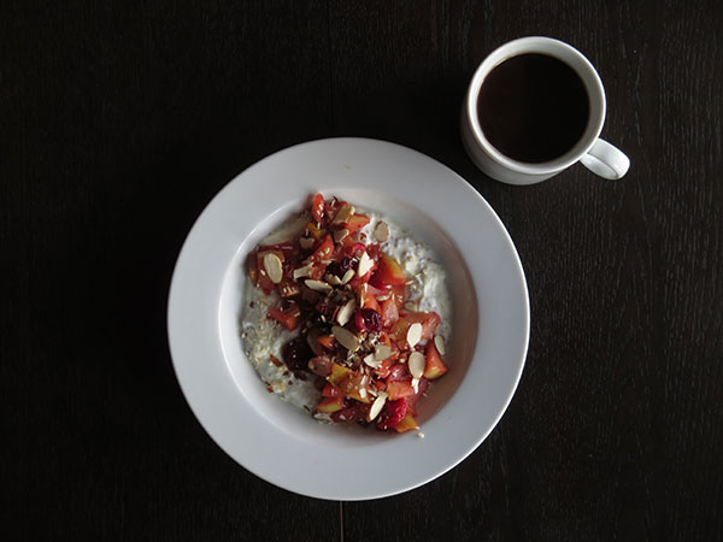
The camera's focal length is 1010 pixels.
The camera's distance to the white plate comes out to 671 millimeters.
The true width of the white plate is 238 millimeters.
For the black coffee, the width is 72 millimeters.
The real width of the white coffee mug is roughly 96 millimeters.
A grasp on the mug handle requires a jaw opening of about 28 millimeters.
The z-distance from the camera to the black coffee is 669 millimeters.
